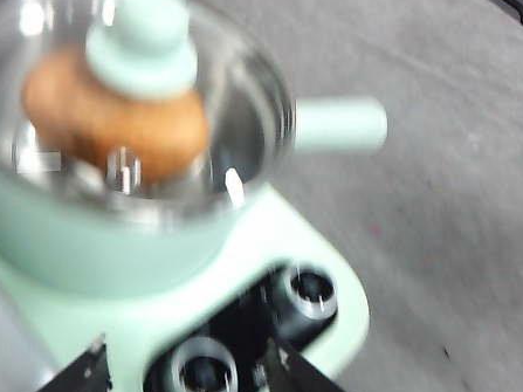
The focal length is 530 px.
measured fingertip distance to the orange-brown potato at (112, 112)	6.2 in
vertical gripper jog to the lid at (143, 45) in wrist frame	up 2.6 in
the lid at (143, 45) lateral position vs fingertips	left 0.8 in
the steamer at (87, 231) horizontal offset from tool tip	left 1.7 in
